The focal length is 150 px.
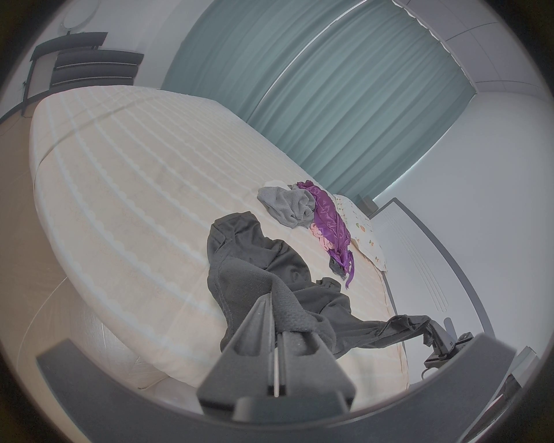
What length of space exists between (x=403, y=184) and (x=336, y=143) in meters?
0.842

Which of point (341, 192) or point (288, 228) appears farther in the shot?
point (341, 192)

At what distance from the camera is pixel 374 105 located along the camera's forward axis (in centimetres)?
108.2

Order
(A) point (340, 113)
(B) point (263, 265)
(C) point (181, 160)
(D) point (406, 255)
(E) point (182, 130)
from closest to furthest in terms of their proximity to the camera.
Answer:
(B) point (263, 265)
(C) point (181, 160)
(E) point (182, 130)
(D) point (406, 255)
(A) point (340, 113)

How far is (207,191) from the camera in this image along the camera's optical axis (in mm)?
378

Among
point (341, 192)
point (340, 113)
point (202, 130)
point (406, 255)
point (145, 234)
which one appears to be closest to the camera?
point (145, 234)

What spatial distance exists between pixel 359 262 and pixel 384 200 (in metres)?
1.075

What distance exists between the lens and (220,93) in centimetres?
133.3

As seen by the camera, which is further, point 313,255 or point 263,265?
point 313,255

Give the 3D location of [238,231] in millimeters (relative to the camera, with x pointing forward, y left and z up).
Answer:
(326, 85, -22)

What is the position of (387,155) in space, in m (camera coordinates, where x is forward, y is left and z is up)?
(1.318, -1.209, 0.726)

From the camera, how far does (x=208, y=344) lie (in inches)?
6.86

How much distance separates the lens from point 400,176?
1359 mm

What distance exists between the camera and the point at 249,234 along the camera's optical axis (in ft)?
1.123

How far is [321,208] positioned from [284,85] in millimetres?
1480

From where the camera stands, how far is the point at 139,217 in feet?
0.714

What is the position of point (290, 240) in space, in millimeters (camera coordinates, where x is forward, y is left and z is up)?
(479, -45, -63)

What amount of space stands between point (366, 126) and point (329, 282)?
1.588 meters

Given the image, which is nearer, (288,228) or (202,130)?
(288,228)

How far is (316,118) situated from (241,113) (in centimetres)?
82.4

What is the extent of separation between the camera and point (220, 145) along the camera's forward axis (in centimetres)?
59.0

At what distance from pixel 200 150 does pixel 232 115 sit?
958 millimetres

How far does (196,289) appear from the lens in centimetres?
22.0
